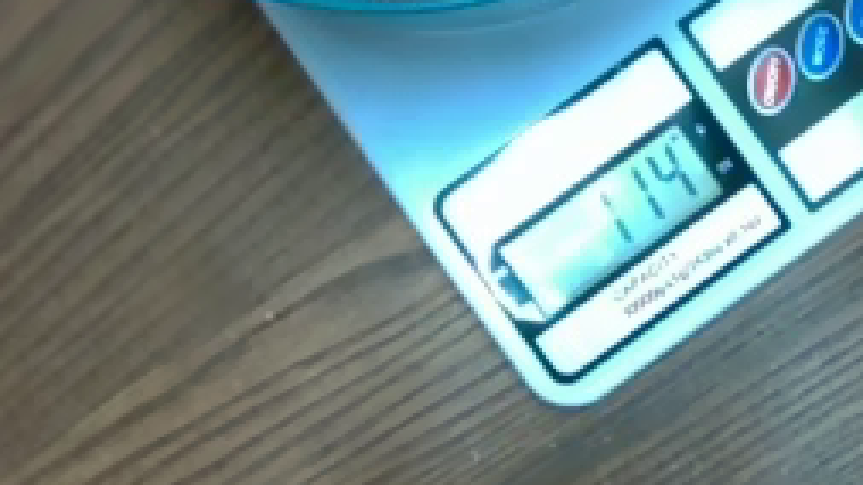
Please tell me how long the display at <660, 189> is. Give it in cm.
5.2
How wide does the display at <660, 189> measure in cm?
2.1
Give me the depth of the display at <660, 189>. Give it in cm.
26.8
